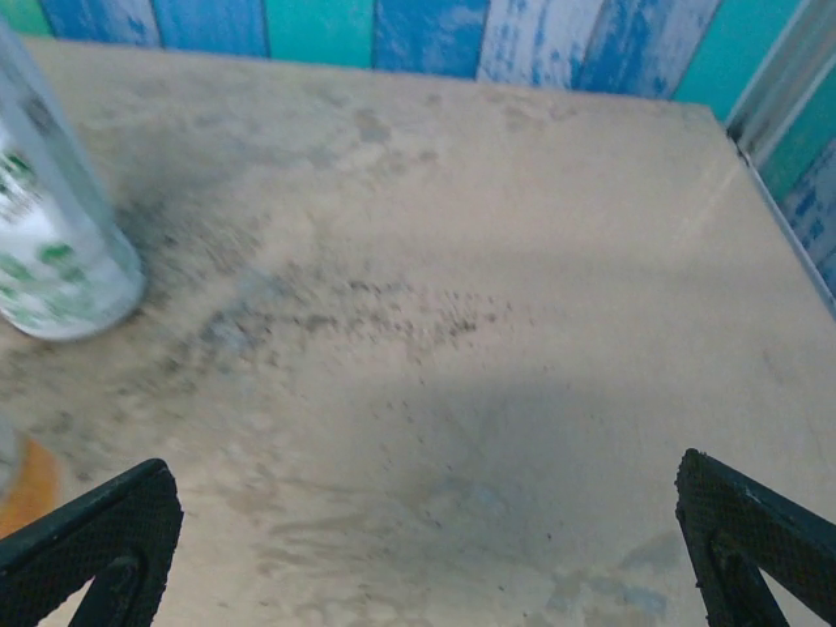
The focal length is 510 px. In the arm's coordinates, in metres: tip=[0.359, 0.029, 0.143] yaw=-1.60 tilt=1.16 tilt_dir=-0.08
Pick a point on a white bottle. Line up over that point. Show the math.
White bottle: at (71, 271)
Going straight down, the gripper lands at: (388, 607)
Gap right in the image ≈ -0.151 m
Gap up in the image ≈ 0.122 m
Image right, in the arm's axes = (cos(yaw), sin(yaw)) = (cos(-1.60), sin(-1.60)) = (-0.029, -1.000)
Image up, in the arm's axes = (-sin(yaw), cos(yaw)) = (1.000, -0.029)
Move = gap right × image right + gap up × image up = -0.151 × (-0.029, -1.000) + 0.122 × (1.000, -0.029) = (0.126, 0.147) m
Target = tip + move = (0.359, 0.029) + (0.126, 0.147) = (0.485, 0.176) m
Distance to move = √(0.126² + 0.147²) = 0.194 m
Lined up already (within 0.02 m)? 0.194 ≥ 0.02, so no
